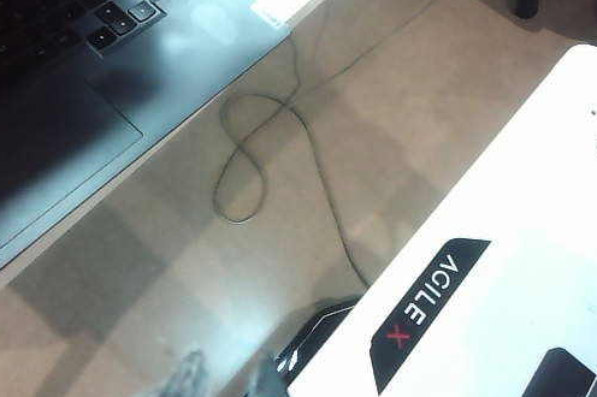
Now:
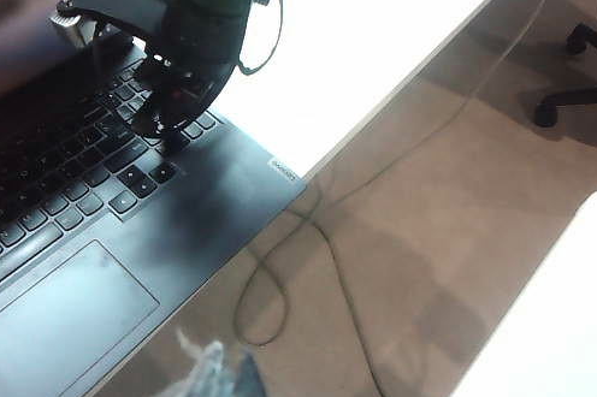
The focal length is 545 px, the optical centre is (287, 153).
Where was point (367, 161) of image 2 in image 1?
[347, 49]
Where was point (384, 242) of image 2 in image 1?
[360, 128]
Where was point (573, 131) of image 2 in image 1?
[552, 23]
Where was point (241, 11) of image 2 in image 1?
moved
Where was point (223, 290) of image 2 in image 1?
[202, 171]
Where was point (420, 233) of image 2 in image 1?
[396, 120]
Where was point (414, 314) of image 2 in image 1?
[386, 195]
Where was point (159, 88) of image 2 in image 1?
moved
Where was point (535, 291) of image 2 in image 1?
[508, 136]
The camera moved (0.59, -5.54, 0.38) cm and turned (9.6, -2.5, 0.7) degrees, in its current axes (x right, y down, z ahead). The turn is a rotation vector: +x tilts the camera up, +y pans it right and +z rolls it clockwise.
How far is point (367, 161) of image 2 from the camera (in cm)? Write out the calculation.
Match in image 1: (347, 49)
Lens distortion: small
With the camera's turn undone = (347, 49) rotated by (-9.6, 2.5, -0.7) degrees = (369, 140)
Parallax in y = 140 - 161 = -21 px
Pixels from centre = 140 - 153 = -13 px
Depth = (focal length * move down - pixels from centre * move ahead) / parallax = (545 * (-5.54) - (-13) * 0.38) / (-21) = (-3019.3 - (-4.94)) / (-21) = -3014.36 / (-21) = 143.5 cm
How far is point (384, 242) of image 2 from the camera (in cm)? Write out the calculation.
Match in image 1: (360, 128)
Lens distortion: small
With the camera's turn undone = (360, 128) rotated by (-9.6, 2.5, -0.7) degrees = (385, 219)
Parallax in y = 219 - 242 = -23 px
Pixels from centre = 219 - 153 = 66 px
Depth = (focal length * move down - pixels from centre * move ahead) / parallax = (545 * (-5.54) - 66 * 0.38) / (-23) = (-3019.3 - 25.08) / (-23) = -3044.38 / (-23) = 132.4 cm
